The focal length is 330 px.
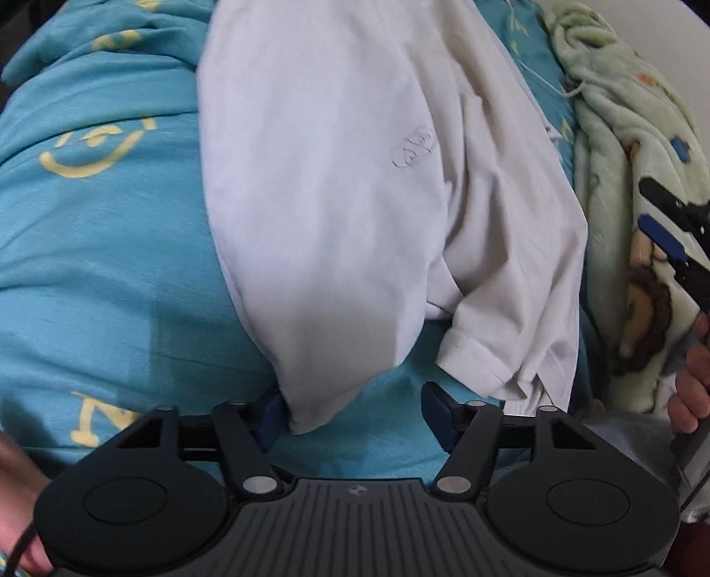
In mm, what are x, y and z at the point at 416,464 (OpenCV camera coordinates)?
(35, 96, 189)

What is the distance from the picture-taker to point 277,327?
14.7 cm

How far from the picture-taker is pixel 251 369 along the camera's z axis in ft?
0.515

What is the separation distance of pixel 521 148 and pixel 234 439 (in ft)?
0.934

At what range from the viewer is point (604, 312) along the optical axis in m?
0.314

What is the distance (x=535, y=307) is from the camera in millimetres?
190

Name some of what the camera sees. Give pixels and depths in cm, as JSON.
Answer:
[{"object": "sleeve", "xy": [493, 364], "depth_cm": 16.6}, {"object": "teal bed sheet", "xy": [98, 266], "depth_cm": 12.7}, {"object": "white T-shirt", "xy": [355, 178], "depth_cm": 15.6}]

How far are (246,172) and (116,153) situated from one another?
8.4 cm

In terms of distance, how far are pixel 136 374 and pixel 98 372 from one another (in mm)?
21

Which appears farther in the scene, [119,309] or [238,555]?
[119,309]

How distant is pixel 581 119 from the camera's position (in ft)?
1.291

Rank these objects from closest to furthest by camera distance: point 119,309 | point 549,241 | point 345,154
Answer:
1. point 119,309
2. point 345,154
3. point 549,241

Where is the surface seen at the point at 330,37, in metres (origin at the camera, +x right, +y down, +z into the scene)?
(-0.019, -0.177, 0.160)

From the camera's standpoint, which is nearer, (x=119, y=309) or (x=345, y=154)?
(x=119, y=309)

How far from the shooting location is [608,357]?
12.40 inches

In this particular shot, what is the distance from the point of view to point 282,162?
0.150 m

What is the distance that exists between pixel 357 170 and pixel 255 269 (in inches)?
2.76

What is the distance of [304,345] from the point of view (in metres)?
0.147
